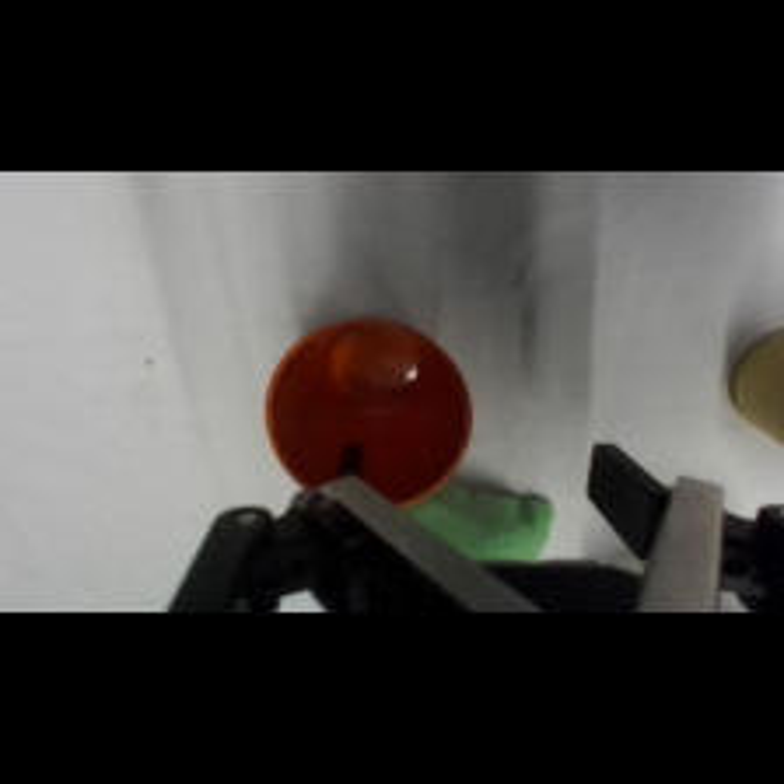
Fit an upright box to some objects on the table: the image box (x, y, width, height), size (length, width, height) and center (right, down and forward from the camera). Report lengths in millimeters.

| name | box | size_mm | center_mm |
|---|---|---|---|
| orange bowl | [266, 318, 206, 190] | [80, 66, 75] | [-9, 3, 205] |

